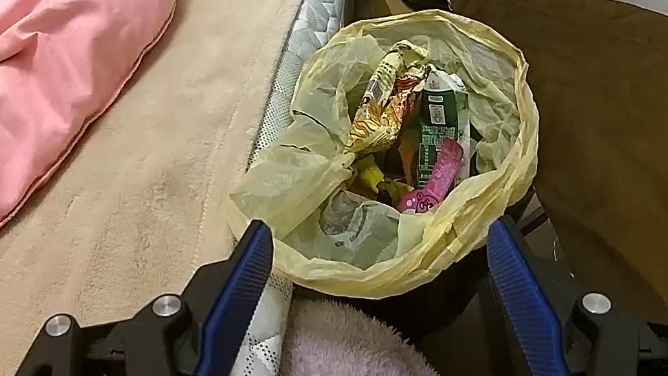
(1) which direction in depth does the crinkled snack wrapper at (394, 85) travel to get to the yellow bag at (412, 243): farther from the camera or closer to it?
[A] farther
[B] closer
Solution: [B]
(2) Can you confirm whether the crinkled snack wrapper is wider than 0.83 inches?
[A] No
[B] Yes
Solution: [B]
(3) Picture-wise, does getting the yellow bag at (412, 243) to the crinkled snack wrapper require moving it down or up?
[A] down
[B] up
Solution: [B]
